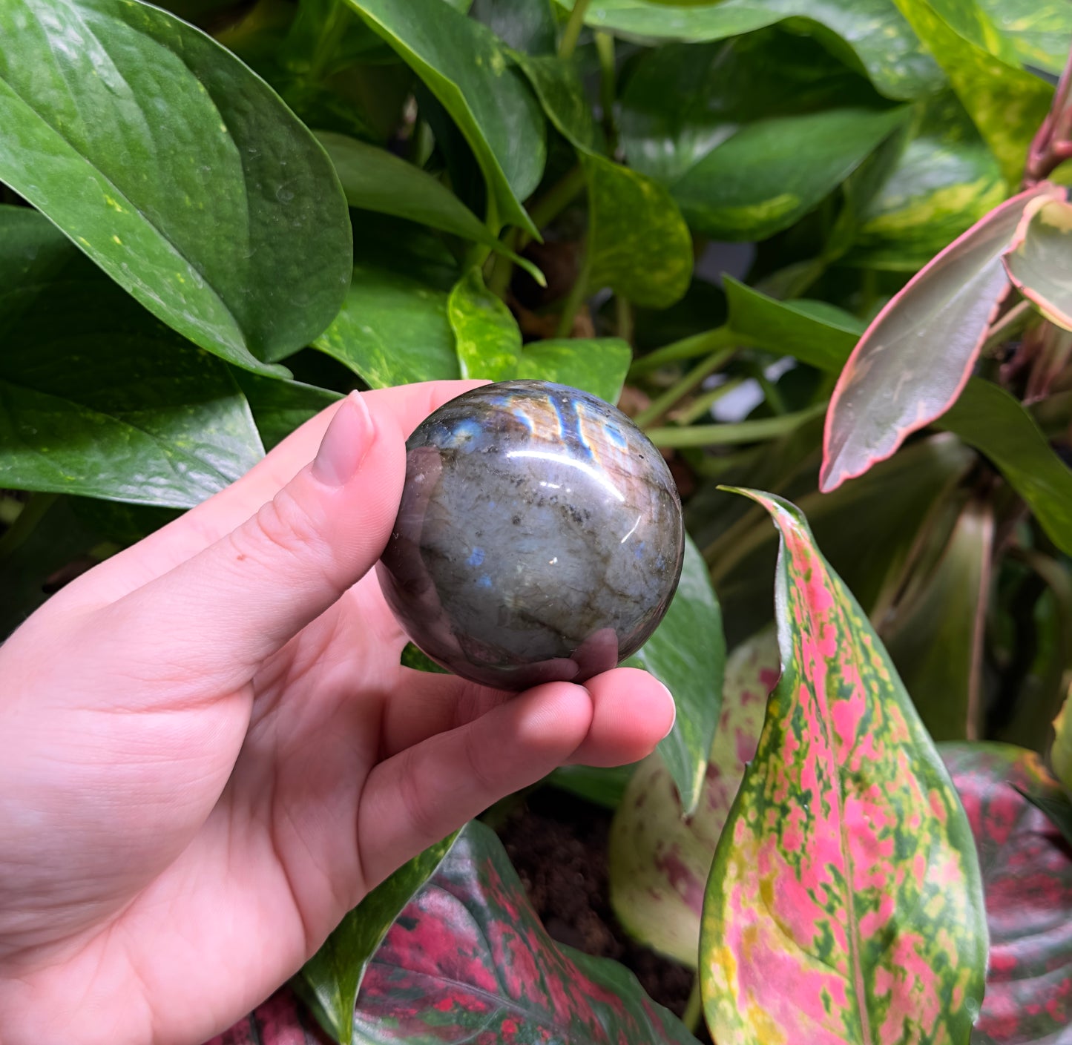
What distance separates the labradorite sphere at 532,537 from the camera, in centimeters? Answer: roughly 20.6 cm
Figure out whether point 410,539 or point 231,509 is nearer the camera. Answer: point 410,539
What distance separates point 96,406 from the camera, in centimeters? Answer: roughly 25.9 cm
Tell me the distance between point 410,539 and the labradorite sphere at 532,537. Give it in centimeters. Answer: roughly 2.2 cm
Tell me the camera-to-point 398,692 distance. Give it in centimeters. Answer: roughly 27.5 cm
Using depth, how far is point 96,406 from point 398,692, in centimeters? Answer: roughly 8.9 cm
